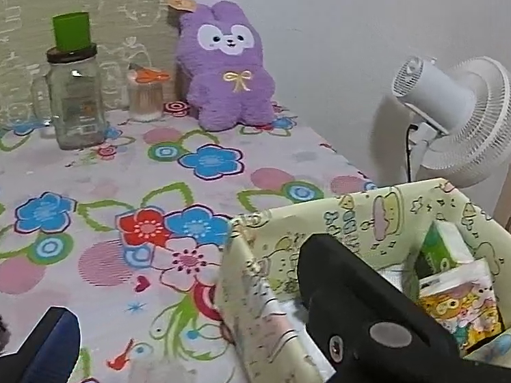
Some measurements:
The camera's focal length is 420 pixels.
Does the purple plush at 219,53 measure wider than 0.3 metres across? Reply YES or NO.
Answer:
NO.
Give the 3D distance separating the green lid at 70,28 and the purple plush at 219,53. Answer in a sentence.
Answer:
The real-world distance between the green lid at 70,28 and the purple plush at 219,53 is approximately 0.221 metres.
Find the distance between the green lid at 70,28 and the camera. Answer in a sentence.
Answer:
Measured from the camera, the green lid at 70,28 is 0.489 metres away.
